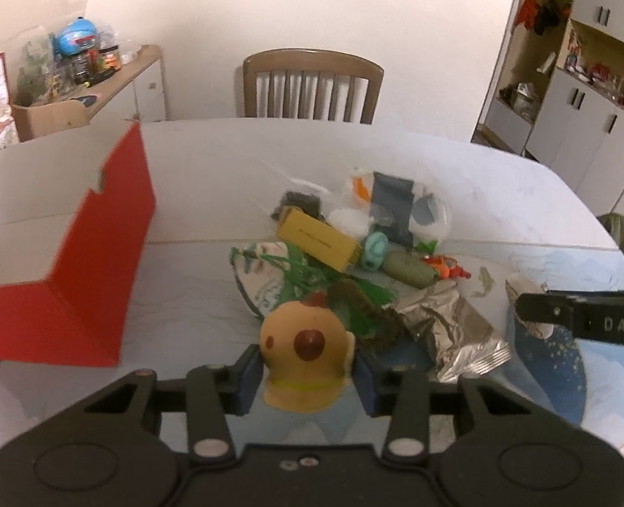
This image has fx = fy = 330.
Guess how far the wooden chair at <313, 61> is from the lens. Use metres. 0.902 m
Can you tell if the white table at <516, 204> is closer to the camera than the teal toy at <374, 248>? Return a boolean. false
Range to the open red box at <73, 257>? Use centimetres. 16.7 cm
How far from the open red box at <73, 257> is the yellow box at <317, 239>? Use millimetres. 188 mm
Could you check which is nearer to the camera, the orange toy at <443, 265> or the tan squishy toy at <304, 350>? the tan squishy toy
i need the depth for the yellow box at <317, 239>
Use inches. 10.9 in
